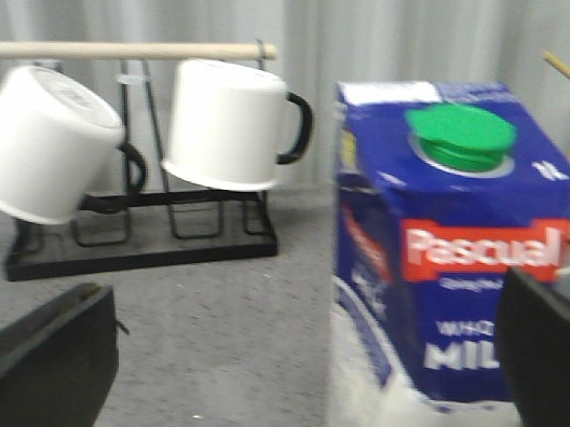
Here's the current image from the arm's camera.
So how far away from us is the surface at 66,46 in this picture? Tell me briefly.
The camera sees the surface at 66,46 at a depth of 42.9 cm.
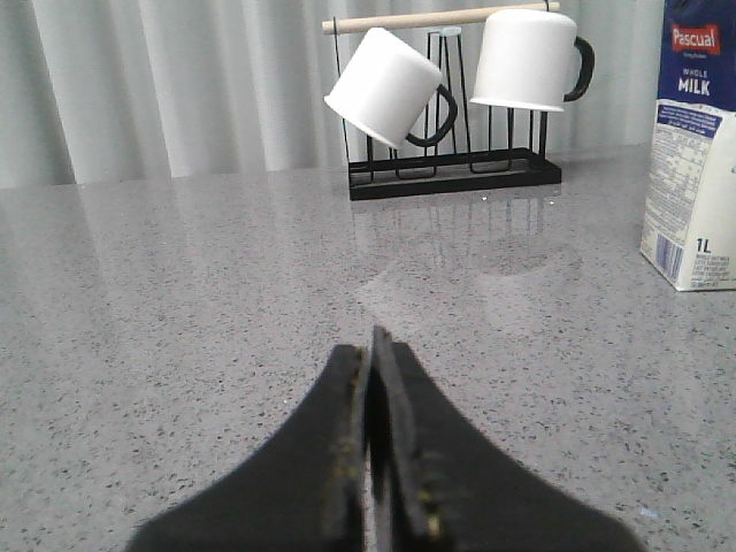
So how far away from us is the surface at 616,140 in this picture? Tell me briefly.
The camera sees the surface at 616,140 at a depth of 78.5 cm.
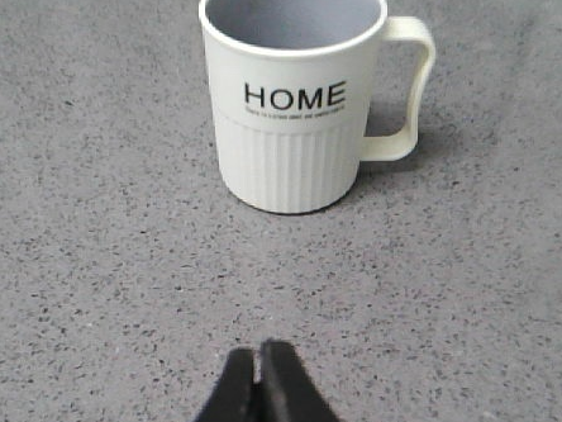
So how far away from us is the surface at 190,274 in this picture? Tell me briefly.
The camera sees the surface at 190,274 at a depth of 29.2 cm.
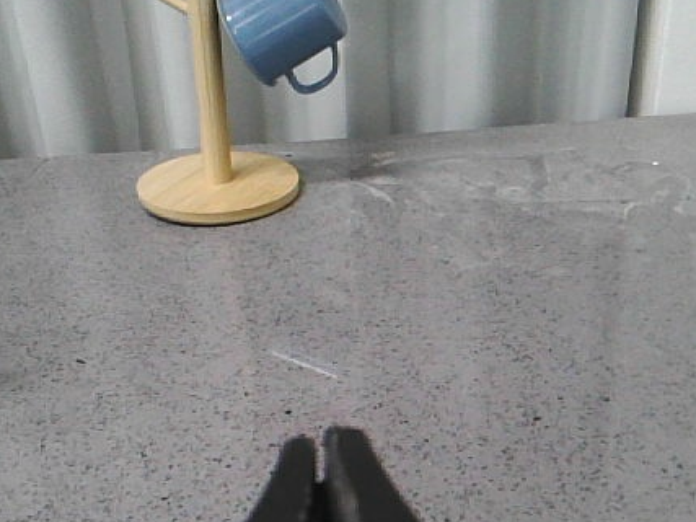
So how far away from us is the surface at 530,374 in this picture? Tell me briefly.
The camera sees the surface at 530,374 at a depth of 39.7 cm.
